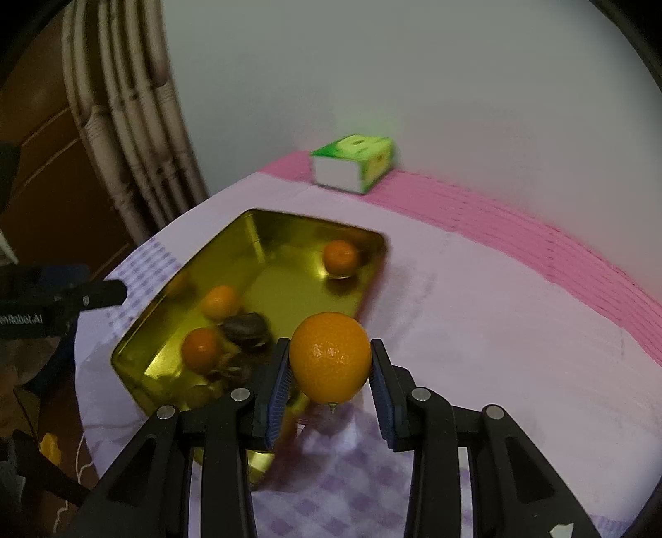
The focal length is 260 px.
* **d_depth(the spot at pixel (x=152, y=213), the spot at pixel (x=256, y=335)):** 665 millimetres
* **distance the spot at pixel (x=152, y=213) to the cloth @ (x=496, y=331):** 1172 millimetres
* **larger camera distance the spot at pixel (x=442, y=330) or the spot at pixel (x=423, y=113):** the spot at pixel (x=423, y=113)
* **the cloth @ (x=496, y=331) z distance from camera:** 201 millimetres
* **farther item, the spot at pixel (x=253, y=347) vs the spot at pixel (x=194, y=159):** the spot at pixel (x=194, y=159)
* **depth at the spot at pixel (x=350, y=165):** 353 millimetres
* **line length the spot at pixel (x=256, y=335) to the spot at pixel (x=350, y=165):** 285 millimetres
